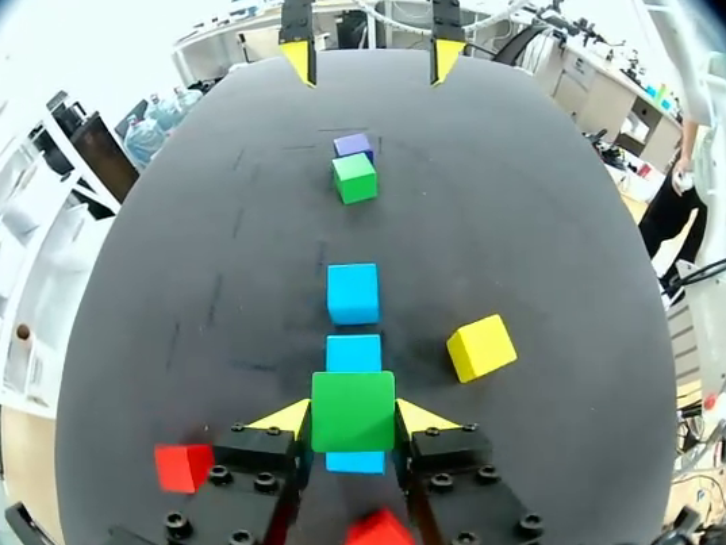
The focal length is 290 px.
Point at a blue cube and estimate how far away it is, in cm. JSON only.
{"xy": [353, 283], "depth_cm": 17.6}
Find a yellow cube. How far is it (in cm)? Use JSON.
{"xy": [479, 346], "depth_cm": 15.1}
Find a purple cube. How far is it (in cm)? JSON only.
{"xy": [356, 144], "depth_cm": 23.4}
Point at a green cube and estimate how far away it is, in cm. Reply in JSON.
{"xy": [353, 403], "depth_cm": 9.7}
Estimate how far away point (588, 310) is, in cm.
18.3
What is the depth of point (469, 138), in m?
0.278
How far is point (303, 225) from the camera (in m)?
0.235
